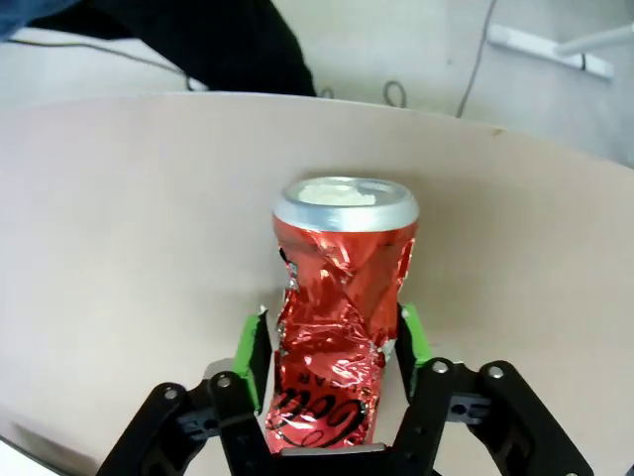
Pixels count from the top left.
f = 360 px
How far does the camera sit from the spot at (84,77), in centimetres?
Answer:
80.1
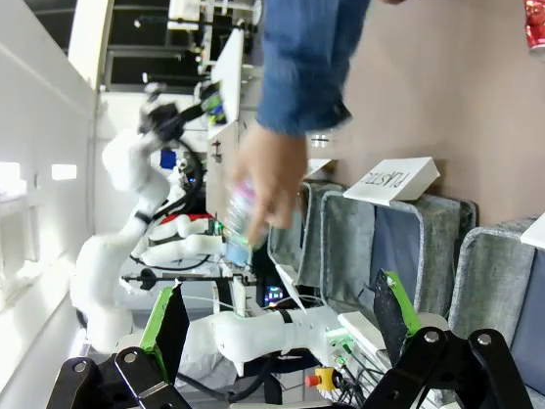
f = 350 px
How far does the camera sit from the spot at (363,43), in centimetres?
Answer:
67.0
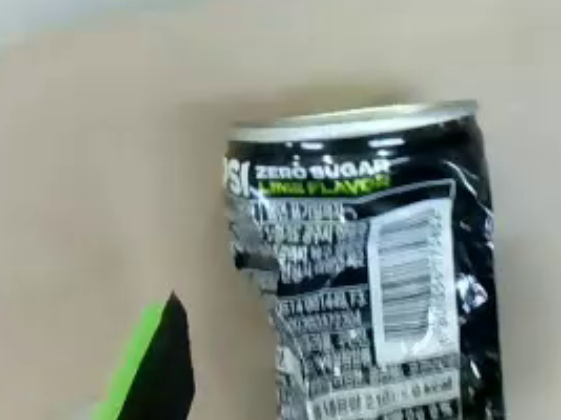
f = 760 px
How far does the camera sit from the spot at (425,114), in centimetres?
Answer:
13.1
